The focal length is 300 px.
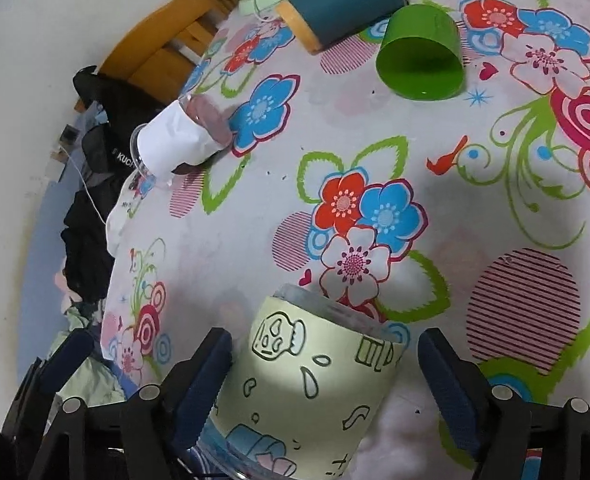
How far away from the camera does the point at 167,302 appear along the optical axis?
247 millimetres

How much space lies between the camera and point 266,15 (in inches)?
13.70

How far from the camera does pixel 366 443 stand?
0.12 m

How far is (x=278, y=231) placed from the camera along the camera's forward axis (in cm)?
19.3

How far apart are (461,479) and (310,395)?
92 mm

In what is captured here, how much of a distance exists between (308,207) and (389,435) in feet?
0.46

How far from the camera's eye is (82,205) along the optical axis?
906 millimetres

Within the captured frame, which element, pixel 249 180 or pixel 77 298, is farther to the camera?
pixel 77 298

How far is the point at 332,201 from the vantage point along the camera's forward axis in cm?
17.5

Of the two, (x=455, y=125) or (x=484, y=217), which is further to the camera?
(x=455, y=125)

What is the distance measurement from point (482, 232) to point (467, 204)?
0.65 inches

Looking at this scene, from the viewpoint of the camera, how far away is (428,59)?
15.6cm

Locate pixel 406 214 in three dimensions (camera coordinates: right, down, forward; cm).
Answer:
(5.8, -1.4, 14.7)

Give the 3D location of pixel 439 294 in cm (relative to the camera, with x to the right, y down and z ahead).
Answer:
(6.8, 2.5, 12.5)

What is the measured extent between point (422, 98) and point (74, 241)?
46.30 inches

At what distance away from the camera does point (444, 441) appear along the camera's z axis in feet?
0.33

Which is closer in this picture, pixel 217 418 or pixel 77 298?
pixel 217 418

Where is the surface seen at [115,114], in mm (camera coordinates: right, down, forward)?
(-560, -387, 726)

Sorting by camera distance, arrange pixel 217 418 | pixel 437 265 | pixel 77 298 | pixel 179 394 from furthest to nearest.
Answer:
pixel 77 298, pixel 437 265, pixel 217 418, pixel 179 394

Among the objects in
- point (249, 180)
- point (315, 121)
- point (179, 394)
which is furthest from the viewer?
point (249, 180)

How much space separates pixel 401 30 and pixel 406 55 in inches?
1.22

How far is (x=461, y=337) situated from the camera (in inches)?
4.44

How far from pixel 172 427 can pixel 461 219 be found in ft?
0.48
